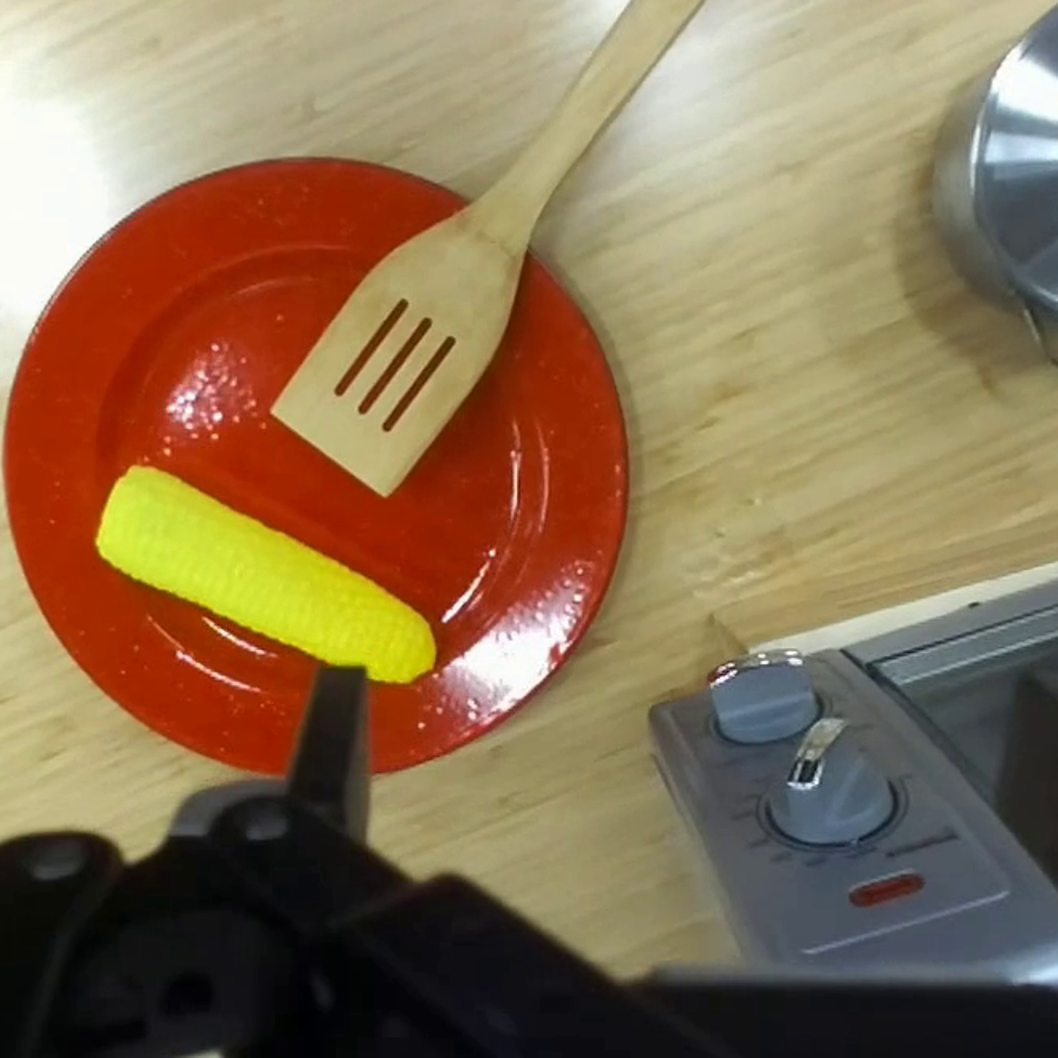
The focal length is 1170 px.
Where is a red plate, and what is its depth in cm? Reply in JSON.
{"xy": [189, 312], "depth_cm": 47.8}
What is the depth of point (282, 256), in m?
0.471
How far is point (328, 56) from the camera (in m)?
0.467
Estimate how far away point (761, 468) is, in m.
0.503
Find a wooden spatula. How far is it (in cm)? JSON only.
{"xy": [394, 365], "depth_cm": 45.9}
